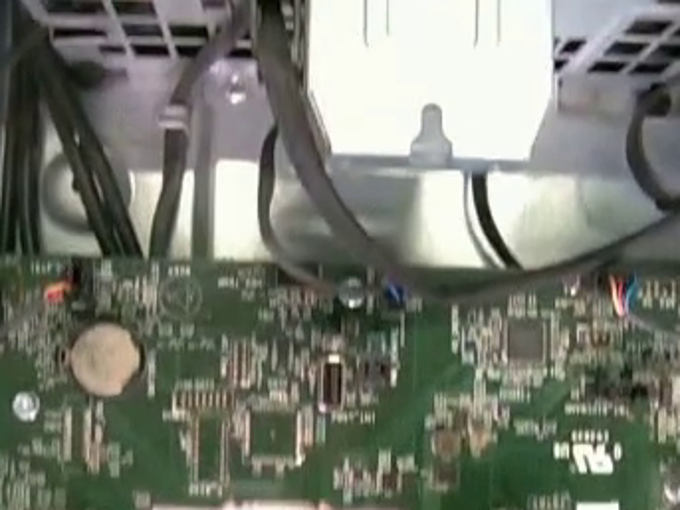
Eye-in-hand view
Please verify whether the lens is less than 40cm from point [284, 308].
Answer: yes
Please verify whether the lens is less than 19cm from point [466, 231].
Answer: no
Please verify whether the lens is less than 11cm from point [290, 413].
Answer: no
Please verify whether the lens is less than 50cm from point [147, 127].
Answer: yes
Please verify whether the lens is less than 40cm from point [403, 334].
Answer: yes
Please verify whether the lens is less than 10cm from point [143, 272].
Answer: no
